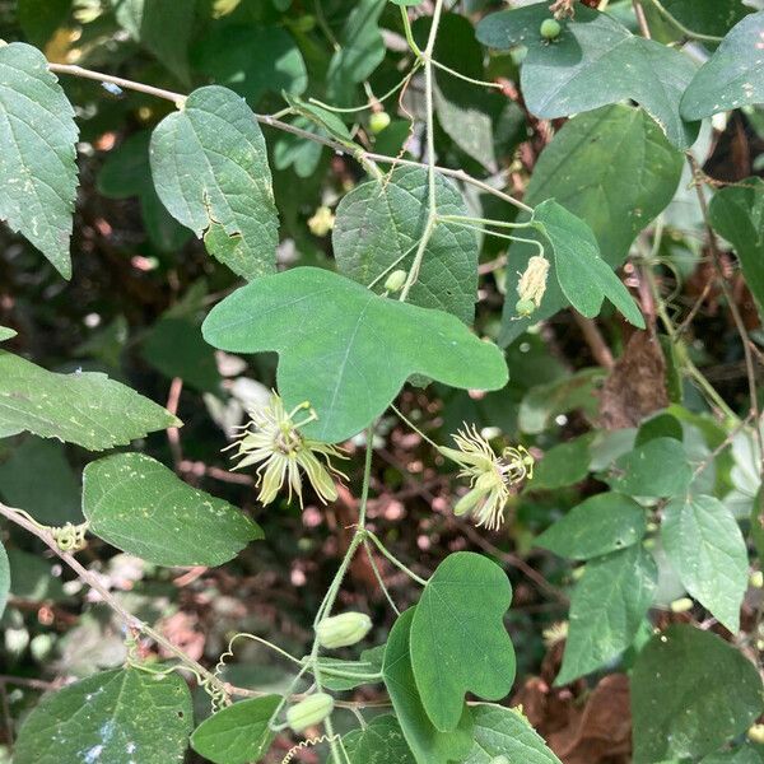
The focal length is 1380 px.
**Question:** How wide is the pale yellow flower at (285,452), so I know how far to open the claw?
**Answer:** approx. 0.9 inches

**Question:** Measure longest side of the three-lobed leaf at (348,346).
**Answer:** approx. 2.6 inches

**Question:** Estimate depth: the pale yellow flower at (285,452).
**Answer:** approx. 12.9 inches

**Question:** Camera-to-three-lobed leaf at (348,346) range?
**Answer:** approx. 11.5 inches

